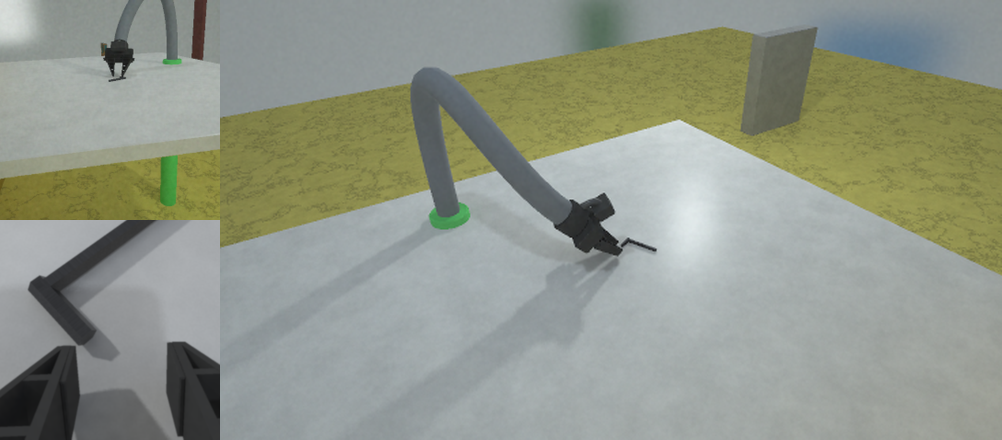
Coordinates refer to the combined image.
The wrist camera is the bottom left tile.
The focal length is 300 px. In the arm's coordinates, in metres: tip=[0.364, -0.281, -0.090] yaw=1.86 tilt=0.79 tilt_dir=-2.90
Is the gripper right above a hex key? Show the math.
Hex key: at (85, 262)
Going straight down, the gripper lands at: (121, 374)
Error right in the image ≈ -0.012 m
Error up in the image ≈ 0.039 m
Image right, in the arm's axes = (cos(yaw), sin(yaw)) = (cos(1.86), sin(1.86)) = (-0.285, 0.958)
Image up, in the arm's axes = (-sin(yaw), cos(yaw)) = (-0.958, -0.285)
Move = error right × image right + error up × image up = -0.012 × (-0.285, 0.958) + 0.039 × (-0.958, -0.285) = (-0.034, -0.023) m
New position = tip + move = (0.364, -0.281) + (-0.034, -0.023) = (0.330, -0.304) m
Distance to move = √((-0.034)² + (-0.023)²) = 0.041 m
Lined up (within 0.02 m)? 0.041 ≥ 0.02, so no
